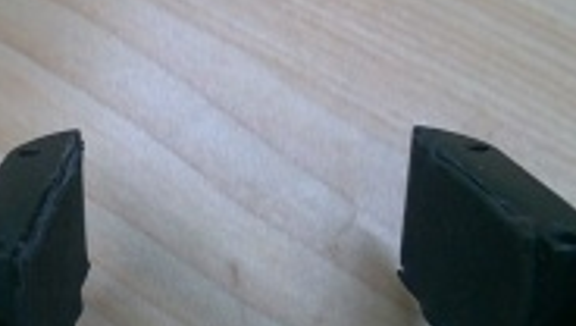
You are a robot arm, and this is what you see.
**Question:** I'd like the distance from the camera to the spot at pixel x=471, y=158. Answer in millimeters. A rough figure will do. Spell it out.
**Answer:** eighty-eight millimetres

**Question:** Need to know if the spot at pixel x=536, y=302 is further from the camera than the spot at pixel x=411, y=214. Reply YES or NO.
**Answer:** NO

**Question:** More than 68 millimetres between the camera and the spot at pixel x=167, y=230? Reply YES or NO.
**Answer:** YES

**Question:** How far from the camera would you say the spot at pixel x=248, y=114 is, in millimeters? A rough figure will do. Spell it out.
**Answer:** one hundred twenty-seven millimetres

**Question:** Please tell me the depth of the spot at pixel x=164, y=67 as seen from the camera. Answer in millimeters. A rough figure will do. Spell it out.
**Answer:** one hundred thirty millimetres

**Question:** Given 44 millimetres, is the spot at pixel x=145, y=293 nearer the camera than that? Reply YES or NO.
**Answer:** NO

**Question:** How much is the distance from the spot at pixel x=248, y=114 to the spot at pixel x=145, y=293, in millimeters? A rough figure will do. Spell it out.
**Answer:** thirty-eight millimetres

